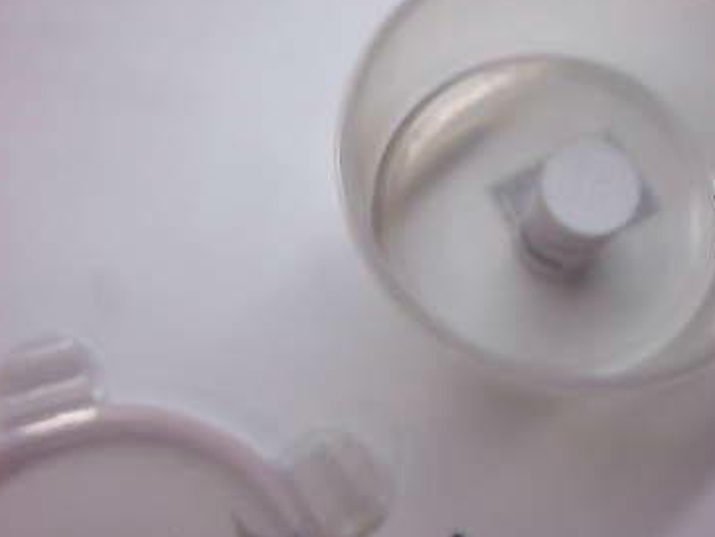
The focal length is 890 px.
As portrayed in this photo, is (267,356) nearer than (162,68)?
Yes

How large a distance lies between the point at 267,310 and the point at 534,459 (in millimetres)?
112

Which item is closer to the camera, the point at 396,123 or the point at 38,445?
the point at 38,445

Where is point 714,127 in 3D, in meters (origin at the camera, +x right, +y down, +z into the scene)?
(0.141, -0.056, 0.340)

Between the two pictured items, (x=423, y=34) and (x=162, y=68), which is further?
(x=162, y=68)

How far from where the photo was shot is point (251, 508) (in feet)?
1.047

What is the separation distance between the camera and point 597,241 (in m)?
0.280

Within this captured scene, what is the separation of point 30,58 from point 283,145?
10.5 cm

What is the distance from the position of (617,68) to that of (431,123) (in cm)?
8.1

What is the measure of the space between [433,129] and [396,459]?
0.128 m

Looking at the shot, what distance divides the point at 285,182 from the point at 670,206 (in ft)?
0.497

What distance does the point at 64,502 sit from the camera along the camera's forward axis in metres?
0.325

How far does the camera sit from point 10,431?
1.080ft

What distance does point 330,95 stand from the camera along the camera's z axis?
1.180 ft

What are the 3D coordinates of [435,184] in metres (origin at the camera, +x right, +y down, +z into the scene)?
(0.030, -0.033, 0.348)

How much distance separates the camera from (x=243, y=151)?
356 mm

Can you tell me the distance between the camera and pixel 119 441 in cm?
32.7

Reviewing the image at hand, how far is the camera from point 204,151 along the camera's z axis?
0.356m

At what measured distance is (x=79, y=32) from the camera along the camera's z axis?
1.216 ft

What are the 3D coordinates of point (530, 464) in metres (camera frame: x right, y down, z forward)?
(0.062, 0.071, 0.322)

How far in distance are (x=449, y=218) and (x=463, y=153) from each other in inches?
1.09
